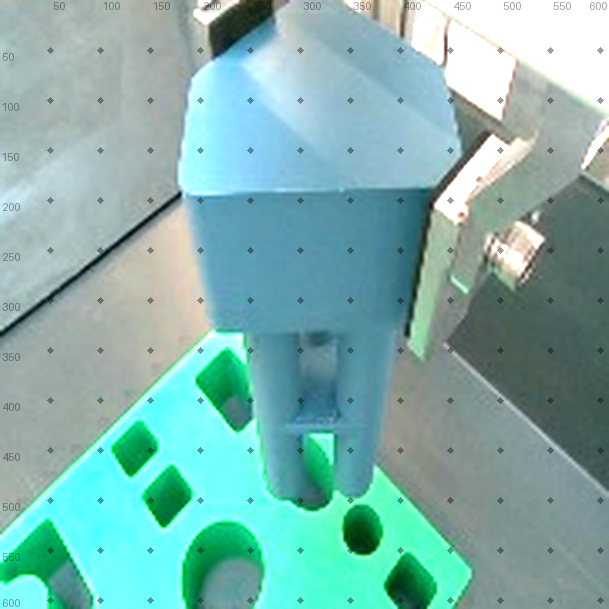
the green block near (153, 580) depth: 13 inches.
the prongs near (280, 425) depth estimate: 8 inches.
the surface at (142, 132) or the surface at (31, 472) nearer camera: The surface at (31, 472).
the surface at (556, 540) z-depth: 15 inches.
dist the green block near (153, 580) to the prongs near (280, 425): 7 inches.
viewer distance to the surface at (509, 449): 16 inches.
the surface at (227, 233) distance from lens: 5 inches.
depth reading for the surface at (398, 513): 13 inches.
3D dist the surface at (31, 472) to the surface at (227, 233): 14 inches.
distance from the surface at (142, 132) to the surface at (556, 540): 19 inches.
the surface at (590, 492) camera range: 16 inches.
